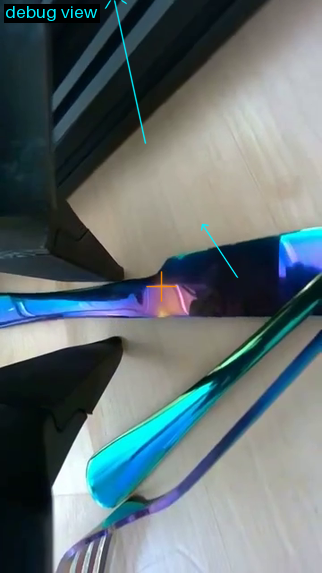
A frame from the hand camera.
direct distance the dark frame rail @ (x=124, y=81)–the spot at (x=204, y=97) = 2.7cm.
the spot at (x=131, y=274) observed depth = 10.4cm.
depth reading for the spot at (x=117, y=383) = 10.8cm.
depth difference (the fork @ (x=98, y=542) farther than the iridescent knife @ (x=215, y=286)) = 3.3cm.
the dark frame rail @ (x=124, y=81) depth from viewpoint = 9.5cm.
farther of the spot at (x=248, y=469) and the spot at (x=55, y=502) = The spot at (x=55, y=502).
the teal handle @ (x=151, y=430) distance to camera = 9.2cm.
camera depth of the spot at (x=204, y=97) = 9.1cm.
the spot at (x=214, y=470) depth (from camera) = 8.7cm.
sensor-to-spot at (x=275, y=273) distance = 7.1cm.
